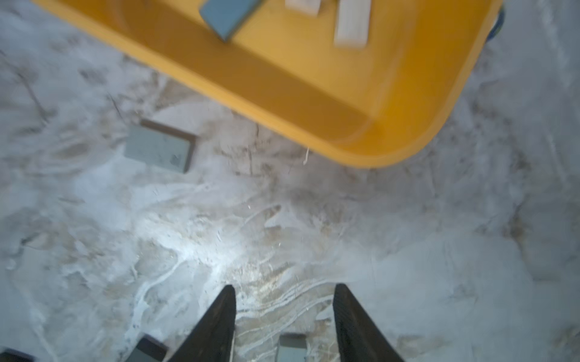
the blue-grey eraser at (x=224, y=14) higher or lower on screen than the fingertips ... higher
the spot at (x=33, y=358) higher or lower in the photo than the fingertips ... lower
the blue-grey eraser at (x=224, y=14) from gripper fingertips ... 0.17 meters
